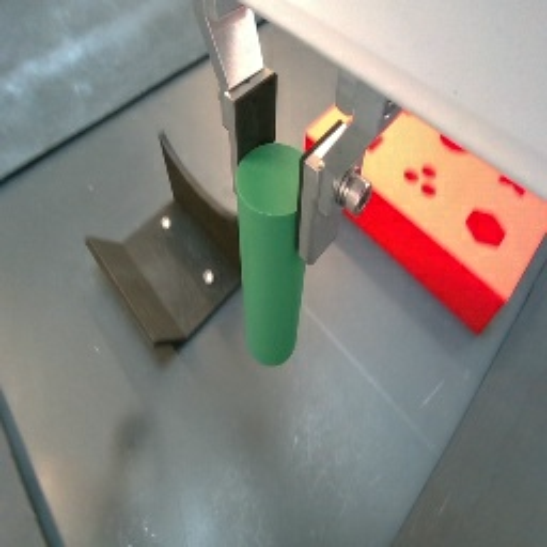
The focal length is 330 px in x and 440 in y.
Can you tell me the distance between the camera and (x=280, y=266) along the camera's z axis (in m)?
0.148

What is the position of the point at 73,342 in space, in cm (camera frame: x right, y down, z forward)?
(-18.6, 5.0, 31.8)

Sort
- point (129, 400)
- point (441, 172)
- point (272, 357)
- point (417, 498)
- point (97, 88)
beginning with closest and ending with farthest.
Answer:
1. point (272, 357)
2. point (417, 498)
3. point (129, 400)
4. point (441, 172)
5. point (97, 88)

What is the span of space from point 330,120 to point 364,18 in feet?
1.065

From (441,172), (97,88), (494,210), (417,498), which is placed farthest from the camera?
(97,88)

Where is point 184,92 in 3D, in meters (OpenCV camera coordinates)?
(-0.122, -0.200, 0.490)

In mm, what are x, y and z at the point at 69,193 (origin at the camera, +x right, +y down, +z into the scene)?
(-242, -73, 404)

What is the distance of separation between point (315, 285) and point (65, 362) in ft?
0.808

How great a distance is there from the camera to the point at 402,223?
32.5 cm

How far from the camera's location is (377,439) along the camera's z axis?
0.277 m

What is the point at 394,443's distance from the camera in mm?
275

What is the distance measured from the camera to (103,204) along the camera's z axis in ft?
1.298

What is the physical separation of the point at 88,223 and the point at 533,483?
438mm

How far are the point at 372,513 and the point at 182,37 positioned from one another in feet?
1.727

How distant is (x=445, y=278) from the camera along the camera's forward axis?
1.033ft

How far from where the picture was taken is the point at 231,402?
29.2cm

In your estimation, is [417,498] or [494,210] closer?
[417,498]

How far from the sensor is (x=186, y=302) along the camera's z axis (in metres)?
0.328

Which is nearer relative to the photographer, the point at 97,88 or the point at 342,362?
the point at 342,362

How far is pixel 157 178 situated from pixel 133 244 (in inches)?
3.36

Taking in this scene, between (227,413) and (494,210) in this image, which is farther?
(494,210)

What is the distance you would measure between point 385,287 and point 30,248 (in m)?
0.386

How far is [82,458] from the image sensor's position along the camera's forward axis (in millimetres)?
273
